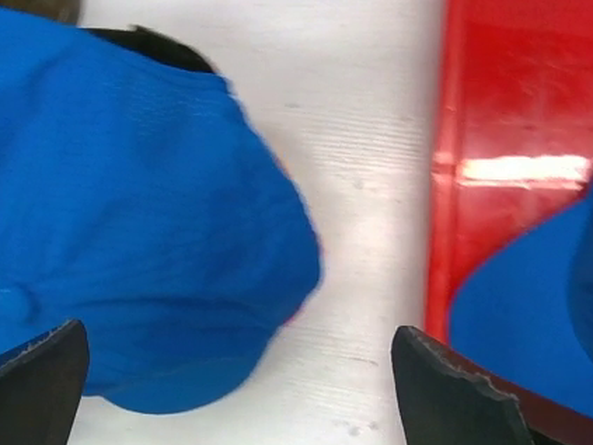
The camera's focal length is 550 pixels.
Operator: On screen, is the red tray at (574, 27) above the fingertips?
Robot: yes
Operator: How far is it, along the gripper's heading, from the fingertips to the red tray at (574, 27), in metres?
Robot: 0.277 metres
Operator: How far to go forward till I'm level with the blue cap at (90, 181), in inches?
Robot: 2.8 inches
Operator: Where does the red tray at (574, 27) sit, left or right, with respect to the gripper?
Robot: right
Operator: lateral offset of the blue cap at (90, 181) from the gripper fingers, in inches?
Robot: left: 2.2 inches
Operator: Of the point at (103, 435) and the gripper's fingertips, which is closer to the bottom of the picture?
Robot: the point at (103, 435)
